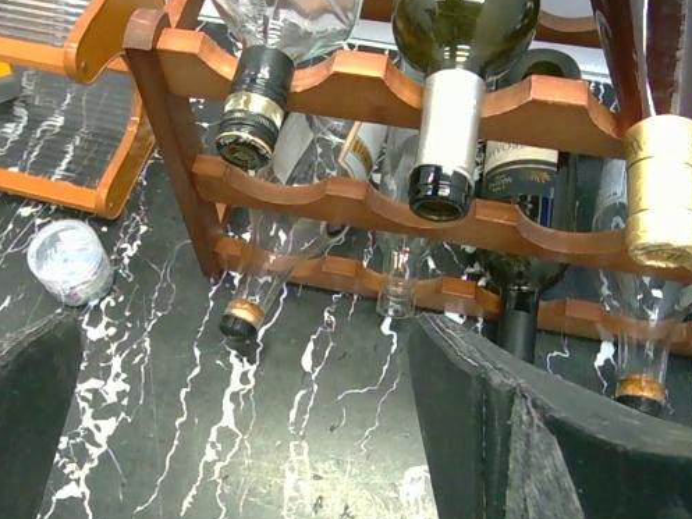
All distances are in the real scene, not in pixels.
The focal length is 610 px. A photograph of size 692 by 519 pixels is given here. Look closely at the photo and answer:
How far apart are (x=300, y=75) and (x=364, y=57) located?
0.125 feet

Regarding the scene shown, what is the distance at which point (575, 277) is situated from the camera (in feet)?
1.638

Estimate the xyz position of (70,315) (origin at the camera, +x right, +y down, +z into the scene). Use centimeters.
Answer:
(-24.0, 4.9, 50.2)

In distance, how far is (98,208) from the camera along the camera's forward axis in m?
0.522

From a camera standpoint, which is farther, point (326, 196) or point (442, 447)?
point (326, 196)

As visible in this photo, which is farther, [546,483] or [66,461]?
[66,461]

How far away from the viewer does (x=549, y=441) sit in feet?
0.265

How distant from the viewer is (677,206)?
26.7 centimetres

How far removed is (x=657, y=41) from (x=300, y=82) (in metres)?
0.170

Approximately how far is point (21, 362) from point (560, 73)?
532 mm

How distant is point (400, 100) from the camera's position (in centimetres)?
31.0

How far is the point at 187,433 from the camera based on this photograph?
0.464 meters

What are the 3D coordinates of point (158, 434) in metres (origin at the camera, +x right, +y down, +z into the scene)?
(-0.148, 0.138, 0.462)

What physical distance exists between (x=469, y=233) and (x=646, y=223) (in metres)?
0.144

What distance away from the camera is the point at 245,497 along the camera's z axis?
1.464 ft

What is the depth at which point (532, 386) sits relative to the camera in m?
0.099

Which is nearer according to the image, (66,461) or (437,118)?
(437,118)

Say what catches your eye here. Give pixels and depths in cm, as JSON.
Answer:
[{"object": "rack", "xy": [354, 80], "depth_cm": 30.0}]
